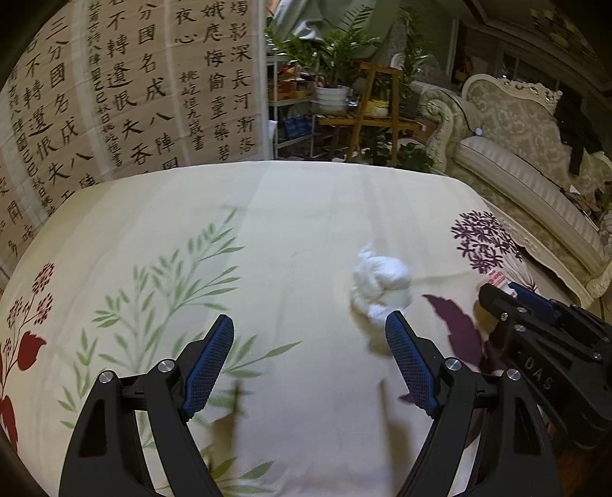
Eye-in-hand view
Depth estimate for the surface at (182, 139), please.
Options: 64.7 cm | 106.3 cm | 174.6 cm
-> 64.7 cm
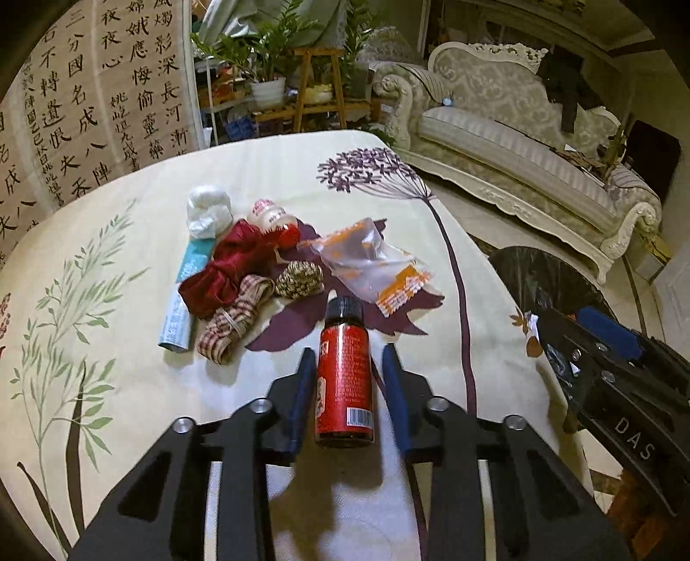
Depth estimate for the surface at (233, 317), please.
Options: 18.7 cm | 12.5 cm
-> 12.5 cm
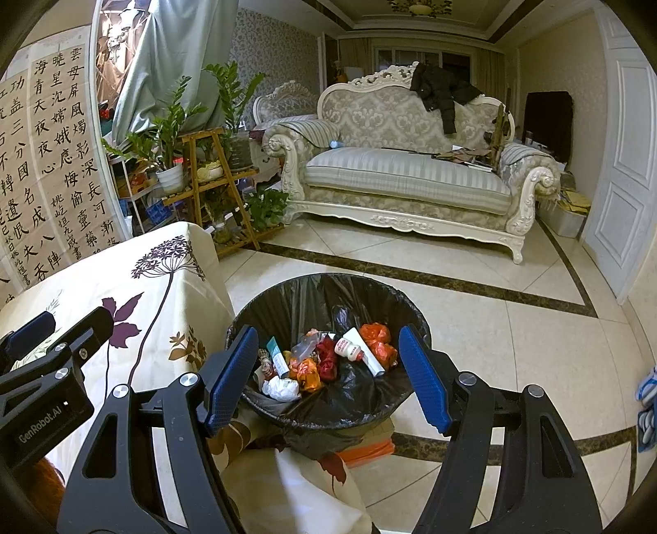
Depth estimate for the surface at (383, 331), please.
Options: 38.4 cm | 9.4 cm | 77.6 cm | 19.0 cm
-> 38.4 cm
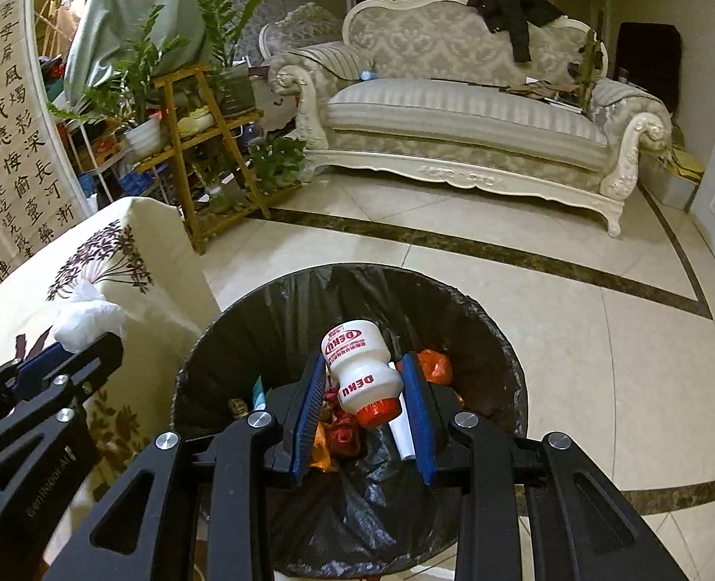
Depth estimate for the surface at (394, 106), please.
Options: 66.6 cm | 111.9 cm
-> 111.9 cm
